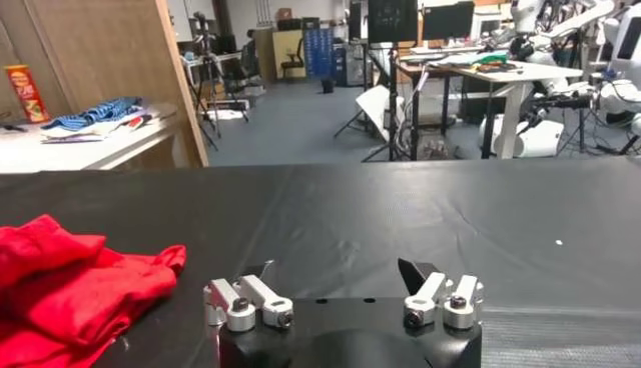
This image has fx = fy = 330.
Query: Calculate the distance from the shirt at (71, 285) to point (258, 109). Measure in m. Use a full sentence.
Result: The estimated distance from point (258, 109) to the shirt at (71, 285) is 4.82 m.
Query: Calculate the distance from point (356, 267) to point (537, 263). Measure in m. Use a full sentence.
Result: The estimated distance from point (537, 263) to point (356, 267) is 0.19 m.
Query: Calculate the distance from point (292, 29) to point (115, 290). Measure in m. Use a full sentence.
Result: The estimated distance from point (115, 290) to point (292, 29) is 6.91 m.
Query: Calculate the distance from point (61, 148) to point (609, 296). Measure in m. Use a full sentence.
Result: The estimated distance from point (609, 296) to point (61, 148) is 1.17 m.
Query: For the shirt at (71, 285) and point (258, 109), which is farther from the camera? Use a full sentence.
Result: Of the shirt at (71, 285) and point (258, 109), the one farther from the camera is point (258, 109).
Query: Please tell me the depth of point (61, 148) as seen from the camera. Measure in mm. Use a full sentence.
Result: The camera is separated from point (61, 148) by 902 mm.
